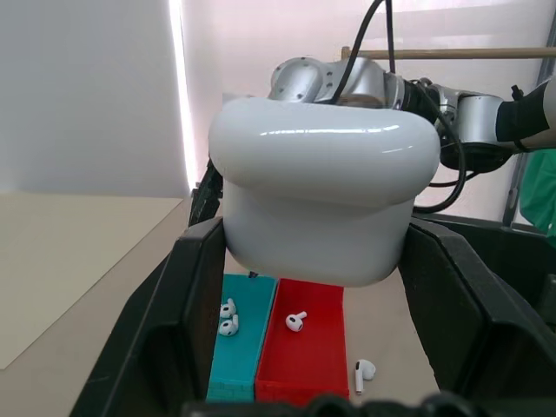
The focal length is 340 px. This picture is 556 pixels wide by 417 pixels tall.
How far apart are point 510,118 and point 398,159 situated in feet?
1.072

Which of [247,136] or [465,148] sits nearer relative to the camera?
[247,136]

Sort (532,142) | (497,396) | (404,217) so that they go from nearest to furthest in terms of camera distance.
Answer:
(497,396) → (404,217) → (532,142)

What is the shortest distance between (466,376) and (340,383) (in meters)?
0.246

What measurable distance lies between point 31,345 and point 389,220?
0.405 meters

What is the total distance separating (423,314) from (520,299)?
2.3 centimetres

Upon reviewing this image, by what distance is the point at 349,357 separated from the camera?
0.315m

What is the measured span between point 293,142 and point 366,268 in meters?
0.041

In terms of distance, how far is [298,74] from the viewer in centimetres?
29.5

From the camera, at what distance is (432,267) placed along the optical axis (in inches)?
3.11

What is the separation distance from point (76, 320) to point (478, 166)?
0.468m

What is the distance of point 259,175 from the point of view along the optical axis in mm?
77

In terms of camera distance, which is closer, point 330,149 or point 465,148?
point 330,149

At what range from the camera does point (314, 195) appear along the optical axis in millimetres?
79

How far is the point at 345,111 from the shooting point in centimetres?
7.9

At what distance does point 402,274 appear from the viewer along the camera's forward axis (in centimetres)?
9.8

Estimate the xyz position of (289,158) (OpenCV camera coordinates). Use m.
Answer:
(0.003, -0.011, 0.074)

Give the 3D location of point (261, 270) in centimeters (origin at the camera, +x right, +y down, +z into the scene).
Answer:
(-0.5, 1.8, 9.9)

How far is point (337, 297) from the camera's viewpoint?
0.383 meters

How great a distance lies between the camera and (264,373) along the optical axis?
0.290m

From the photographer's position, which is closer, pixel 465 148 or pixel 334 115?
pixel 334 115

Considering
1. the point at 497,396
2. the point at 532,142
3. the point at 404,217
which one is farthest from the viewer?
the point at 532,142

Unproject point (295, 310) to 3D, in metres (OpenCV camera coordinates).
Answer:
(0.020, 0.111, 0.379)
